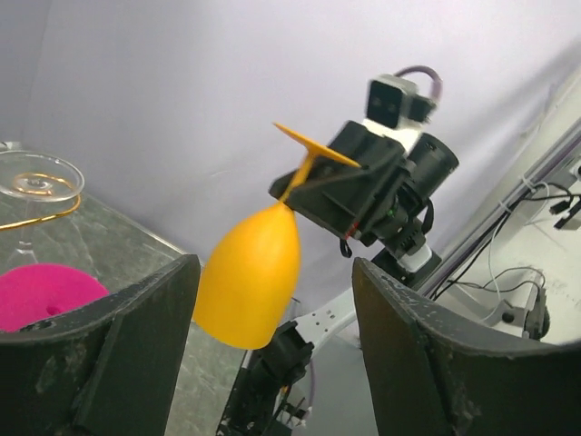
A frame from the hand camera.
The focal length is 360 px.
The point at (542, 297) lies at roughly 73.8 cm from the camera.
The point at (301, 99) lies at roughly 73.9 cm from the camera.
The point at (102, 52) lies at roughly 74.6 cm from the camera.
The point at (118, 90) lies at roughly 77.3 cm from the camera.
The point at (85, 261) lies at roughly 67.9 cm from the camera.
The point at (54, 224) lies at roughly 70.7 cm from the camera.
